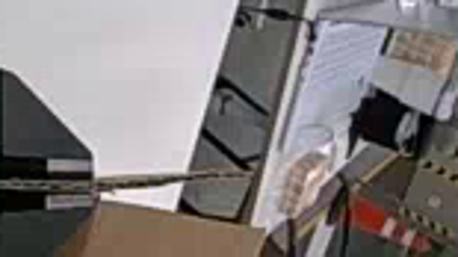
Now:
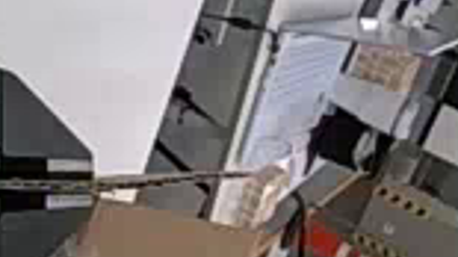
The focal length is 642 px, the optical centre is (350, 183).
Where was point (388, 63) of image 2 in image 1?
[428, 42]
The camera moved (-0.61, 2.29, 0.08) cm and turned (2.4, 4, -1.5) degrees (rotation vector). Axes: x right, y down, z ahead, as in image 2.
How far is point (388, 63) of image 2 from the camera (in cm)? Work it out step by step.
Same point in image 1: (428, 42)
Lens distortion: small
Corrected for the turn = (428, 42) rotated by (-2.4, -4, 1.5) degrees = (386, 72)
Parallax in y = 72 - 63 = 9 px, too small to triangulate
Depth ≈ 138.4 cm
